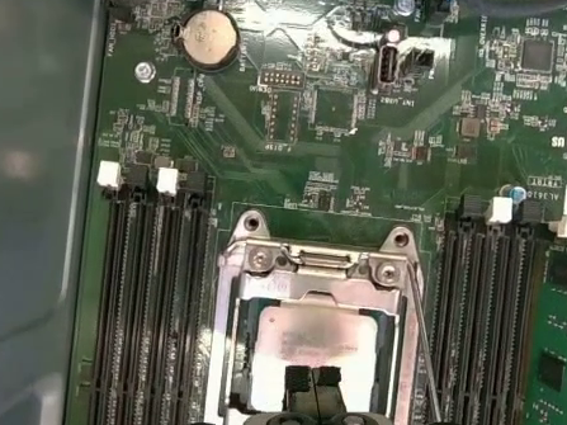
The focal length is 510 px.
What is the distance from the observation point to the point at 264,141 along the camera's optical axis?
0.19 metres

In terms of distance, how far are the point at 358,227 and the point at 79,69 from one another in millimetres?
115

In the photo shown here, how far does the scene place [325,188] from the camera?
0.616 ft

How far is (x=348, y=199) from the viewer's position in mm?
188

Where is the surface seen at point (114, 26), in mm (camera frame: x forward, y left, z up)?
(187, 64, 70)

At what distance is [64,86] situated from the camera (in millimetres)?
165

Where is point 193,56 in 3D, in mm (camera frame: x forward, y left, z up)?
(181, 33, 57)

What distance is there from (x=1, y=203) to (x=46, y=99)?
0.04 m

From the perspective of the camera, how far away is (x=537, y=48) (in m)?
0.18

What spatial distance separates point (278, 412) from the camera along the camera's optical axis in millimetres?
122

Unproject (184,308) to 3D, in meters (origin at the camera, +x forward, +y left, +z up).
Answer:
(0.188, 0.037, -0.036)

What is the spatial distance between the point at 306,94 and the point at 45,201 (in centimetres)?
9.8

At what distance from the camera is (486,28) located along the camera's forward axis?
0.610 feet

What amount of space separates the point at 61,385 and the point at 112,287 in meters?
0.04

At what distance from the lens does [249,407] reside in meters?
0.18

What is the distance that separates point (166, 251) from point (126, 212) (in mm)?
21

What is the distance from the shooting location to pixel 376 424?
114 mm

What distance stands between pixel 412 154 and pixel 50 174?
12.7cm
